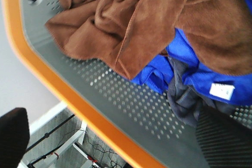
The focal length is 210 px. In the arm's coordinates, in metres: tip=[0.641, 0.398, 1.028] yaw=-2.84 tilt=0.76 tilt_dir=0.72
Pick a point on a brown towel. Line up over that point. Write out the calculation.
Brown towel: at (148, 19)
Going straight down, the gripper lands at: (224, 17)
Offset right in the image ≈ -0.090 m
Offset up in the image ≈ -0.026 m
Image right, in the arm's axes = (cos(yaw), sin(yaw)) = (cos(-2.84), sin(-2.84)) = (-0.955, -0.297)
Image up, in the arm's axes = (-sin(yaw), cos(yaw)) = (0.297, -0.955)
Move = offset right × image right + offset up × image up = -0.090 × (-0.955, -0.297) + (-0.026) × (0.297, -0.955) = (0.078, 0.052) m
New position = tip + move = (0.641, 0.398) + (0.078, 0.052) = (0.719, 0.450) m
Length of the move = √(0.078² + 0.052²) = 0.094 m
Lined up already (within 0.02 m)? 0.094 ≥ 0.02, so no
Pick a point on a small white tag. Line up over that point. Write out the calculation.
Small white tag: at (221, 90)
Going straight down, the gripper lands at: (224, 17)
Offset right in the image ≈ 0.027 m
Offset up in the image ≈ -0.101 m
Image right, in the arm's axes = (cos(yaw), sin(yaw)) = (cos(-2.84), sin(-2.84)) = (-0.955, -0.297)
Image up, in the arm's axes = (-sin(yaw), cos(yaw)) = (0.297, -0.955)
Move = offset right × image right + offset up × image up = 0.027 × (-0.955, -0.297) + (-0.101) × (0.297, -0.955) = (-0.056, 0.088) m
New position = tip + move = (0.641, 0.398) + (-0.056, 0.088) = (0.585, 0.486) m
Length of the move = √((-0.056)² + 0.088²) = 0.104 m
Lined up already (within 0.02 m)? 0.104 ≥ 0.02, so no
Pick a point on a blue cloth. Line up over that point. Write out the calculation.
Blue cloth: at (182, 58)
Going straight down, the gripper lands at: (224, 17)
Offset right in the image ≈ -0.040 m
Offset up in the image ≈ -0.085 m
Image right, in the arm's axes = (cos(yaw), sin(yaw)) = (cos(-2.84), sin(-2.84)) = (-0.955, -0.297)
Image up, in the arm's axes = (-sin(yaw), cos(yaw)) = (0.297, -0.955)
Move = offset right × image right + offset up × image up = -0.040 × (-0.955, -0.297) + (-0.085) × (0.297, -0.955) = (0.013, 0.093) m
New position = tip + move = (0.641, 0.398) + (0.013, 0.093) = (0.654, 0.491) m
Length of the move = √(0.013² + 0.093²) = 0.094 m
Lined up already (within 0.02 m)? 0.094 ≥ 0.02, so no
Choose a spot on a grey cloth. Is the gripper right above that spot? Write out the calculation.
Grey cloth: at (182, 97)
Going straight down, the gripper lands at: (224, 17)
Offset right in the image ≈ -0.020 m
Offset up in the image ≈ -0.150 m
Image right, in the arm's axes = (cos(yaw), sin(yaw)) = (cos(-2.84), sin(-2.84)) = (-0.955, -0.297)
Image up, in the arm's axes = (-sin(yaw), cos(yaw)) = (0.297, -0.955)
Move = offset right × image right + offset up × image up = -0.020 × (-0.955, -0.297) + (-0.150) × (0.297, -0.955) = (-0.025, 0.149) m
New position = tip + move = (0.641, 0.398) + (-0.025, 0.149) = (0.616, 0.547) m
Length of the move = √((-0.025)² + 0.149²) = 0.151 m
Lined up (within 0.02 m)? 0.151 ≥ 0.02, so no
